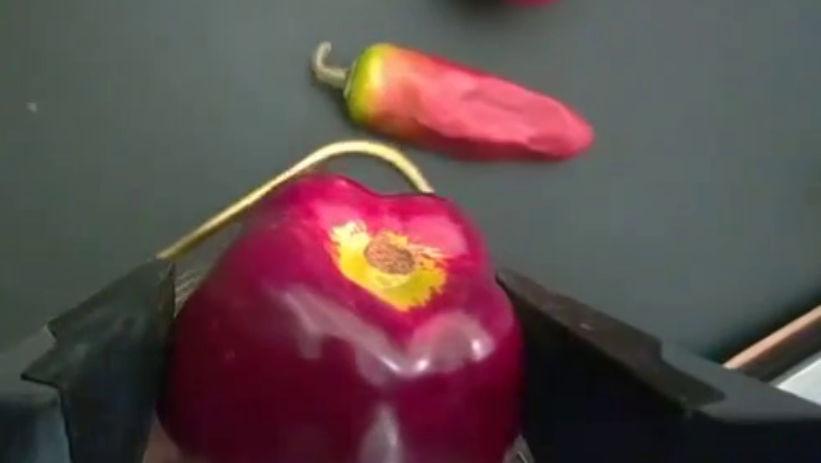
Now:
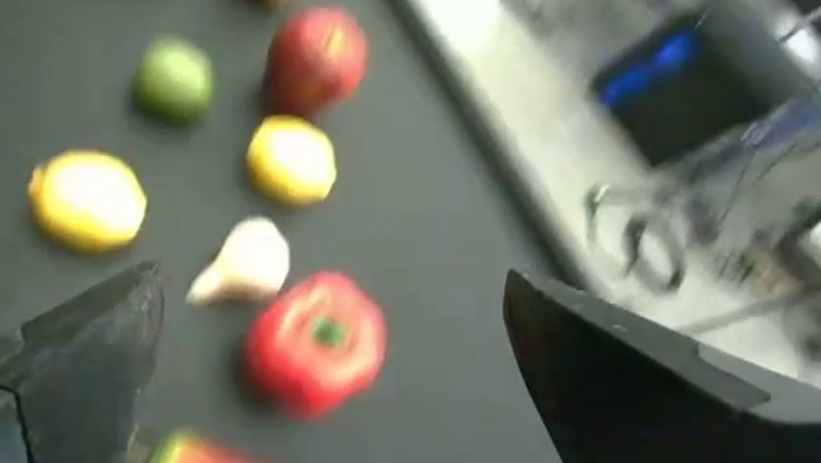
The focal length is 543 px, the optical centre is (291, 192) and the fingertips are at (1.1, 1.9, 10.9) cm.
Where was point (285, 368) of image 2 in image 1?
out of view
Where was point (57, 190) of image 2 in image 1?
out of view
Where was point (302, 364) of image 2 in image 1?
out of view
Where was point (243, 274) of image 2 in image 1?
out of view
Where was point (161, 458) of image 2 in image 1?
[359, 71]
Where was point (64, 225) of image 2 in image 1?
out of view
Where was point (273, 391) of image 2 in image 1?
out of view
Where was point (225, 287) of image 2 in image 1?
out of view
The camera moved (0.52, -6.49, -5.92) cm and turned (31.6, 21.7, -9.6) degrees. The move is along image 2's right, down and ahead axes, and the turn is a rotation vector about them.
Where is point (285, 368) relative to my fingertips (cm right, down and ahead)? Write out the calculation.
Match in image 1: out of view, so can't triangulate
Depth by eye ≈ 30.7 cm
Right of the camera = (x - centre x) × depth / focal length = (285 - 291) × 30.7 / 543 = -0.3 cm
Down from the camera = (y - centre y) × depth / focal length = (368 - 192) × 30.7 / 543 = 10.0 cm
Offset = (right, down, depth) - fingertips = (-0.3, 10.0, 30.7) - (1.1, 1.9, 10.9) = (-1.4, 8.1, 19.8) cm
Is that point where the fingertips would close? no
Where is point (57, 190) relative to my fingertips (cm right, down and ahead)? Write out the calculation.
Match in image 1: out of view, so can't triangulate
Depth by eye ≈ 32.3 cm
Right of the camera = (x - centre x) × depth / focal length = (57 - 291) × 32.3 / 543 = -13.9 cm
Down from the camera = (y - centre y) × depth / focal length = (190 - 192) × 32.3 / 543 = -0.1 cm
Offset = (right, down, depth) - fingertips = (-13.9, -0.1, 32.3) - (1.1, 1.9, 10.9) = (-15.0, -2.0, 21.4) cm
Is that point where the fingertips would close? no
